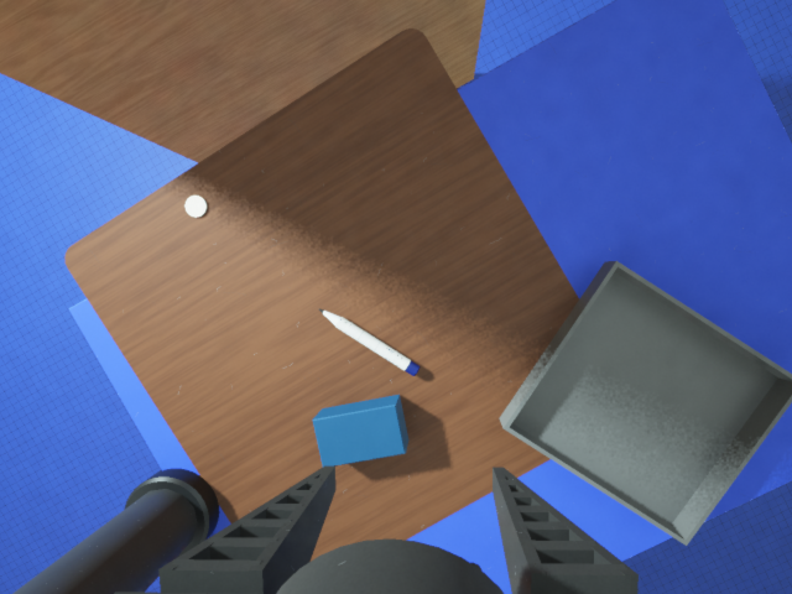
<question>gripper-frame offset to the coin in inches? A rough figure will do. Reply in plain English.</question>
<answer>The arm brings its fingertips to the coin by translating the gripper 9 inches to the left, 6 inches up and 9 inches forward.</answer>
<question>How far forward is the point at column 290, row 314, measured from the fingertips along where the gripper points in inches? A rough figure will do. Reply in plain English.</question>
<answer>Only counting the approach direction, the point at column 290, row 314 is forward of the fingertip plane by 9 inches.</answer>
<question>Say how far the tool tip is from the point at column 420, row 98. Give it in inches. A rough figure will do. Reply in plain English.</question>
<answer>The gap from the gripper tips to the point at column 420, row 98 is around 14 inches.</answer>
